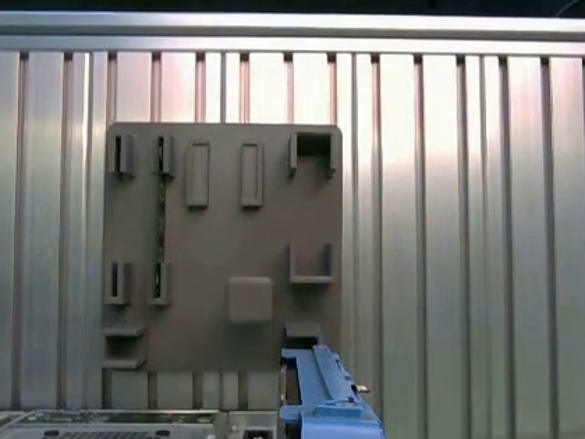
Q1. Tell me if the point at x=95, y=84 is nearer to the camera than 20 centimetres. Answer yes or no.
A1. No

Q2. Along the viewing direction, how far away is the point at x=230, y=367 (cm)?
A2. 47.0

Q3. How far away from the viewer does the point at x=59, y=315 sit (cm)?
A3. 47.6

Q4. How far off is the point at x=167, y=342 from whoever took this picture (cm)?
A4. 46.7

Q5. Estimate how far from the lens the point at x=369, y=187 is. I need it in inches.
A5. 19.6

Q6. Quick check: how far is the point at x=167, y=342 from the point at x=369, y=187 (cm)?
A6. 22.3

